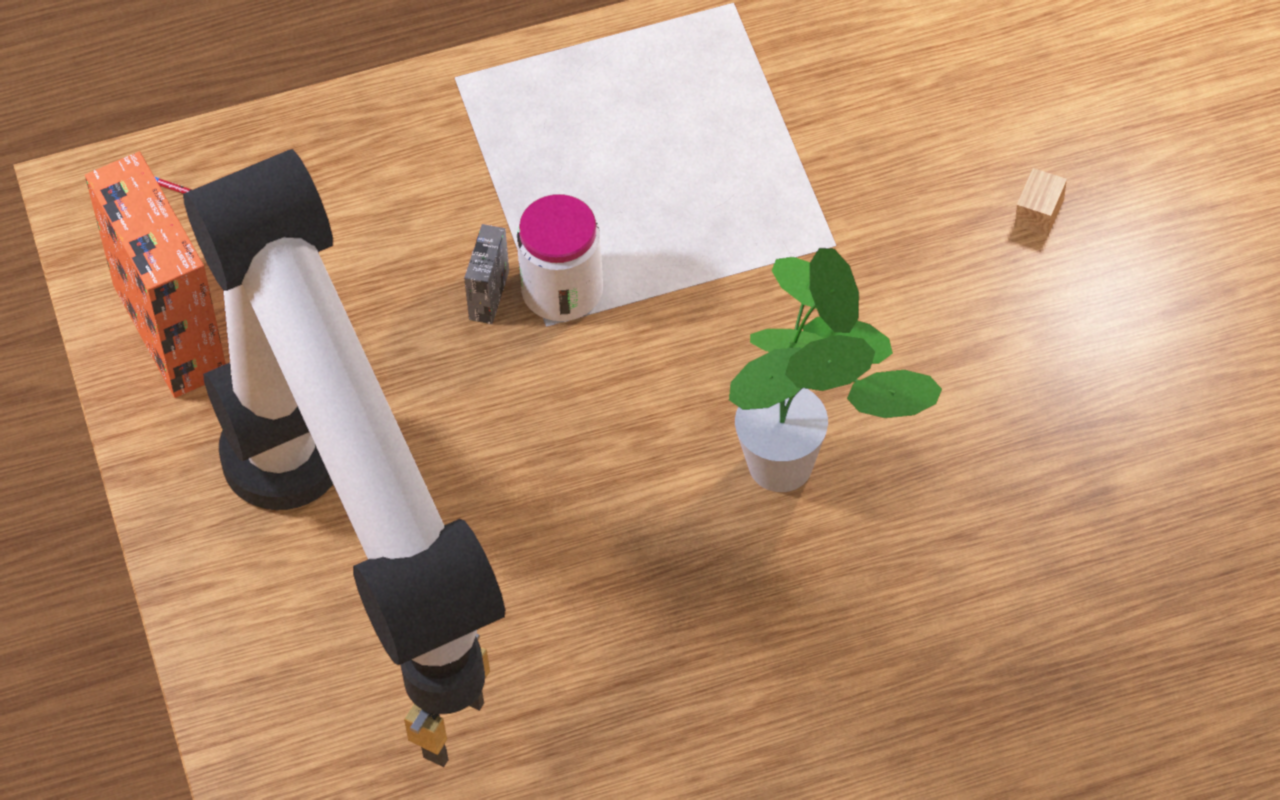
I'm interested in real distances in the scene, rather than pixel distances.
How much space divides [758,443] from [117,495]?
674 mm

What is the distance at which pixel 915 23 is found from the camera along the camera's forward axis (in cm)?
415.6

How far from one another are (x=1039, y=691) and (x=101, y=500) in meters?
1.567

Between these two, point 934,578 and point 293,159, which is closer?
point 293,159

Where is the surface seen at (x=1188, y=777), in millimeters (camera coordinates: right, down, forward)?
(542, 373, 3649)

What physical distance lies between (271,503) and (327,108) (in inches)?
20.54

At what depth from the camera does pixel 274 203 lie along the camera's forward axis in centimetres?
332.2

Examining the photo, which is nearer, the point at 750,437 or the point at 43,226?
the point at 750,437

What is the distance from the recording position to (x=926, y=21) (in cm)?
415.8

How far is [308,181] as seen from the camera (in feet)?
10.927

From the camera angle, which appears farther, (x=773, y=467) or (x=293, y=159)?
(x=773, y=467)

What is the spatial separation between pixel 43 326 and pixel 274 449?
1.256 m

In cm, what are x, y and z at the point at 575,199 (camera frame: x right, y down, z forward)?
(-6.8, -21.1, 388.6)

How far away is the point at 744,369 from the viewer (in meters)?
3.605

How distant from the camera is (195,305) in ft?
12.466

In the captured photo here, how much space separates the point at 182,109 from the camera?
514.1 cm

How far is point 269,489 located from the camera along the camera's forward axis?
3.810m

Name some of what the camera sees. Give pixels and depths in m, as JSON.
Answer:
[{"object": "box", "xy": [486, 274], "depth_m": 3.889}, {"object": "block", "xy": [1040, 202], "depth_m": 3.974}]
